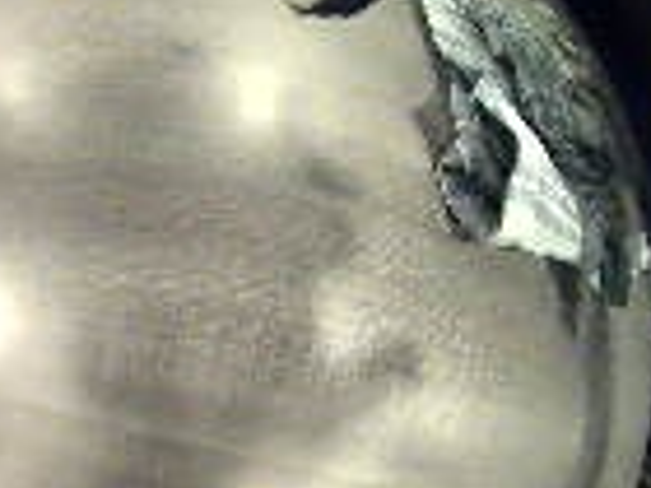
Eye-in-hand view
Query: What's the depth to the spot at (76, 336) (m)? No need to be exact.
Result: Roughly 0.13m from the viewpoint.
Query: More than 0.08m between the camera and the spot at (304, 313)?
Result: yes
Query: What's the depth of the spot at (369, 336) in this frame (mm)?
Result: About 200mm from the camera.
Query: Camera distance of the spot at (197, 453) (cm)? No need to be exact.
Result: Approximately 15cm.
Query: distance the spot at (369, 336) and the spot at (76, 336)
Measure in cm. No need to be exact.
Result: Just about 15cm.
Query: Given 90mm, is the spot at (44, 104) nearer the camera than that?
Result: no
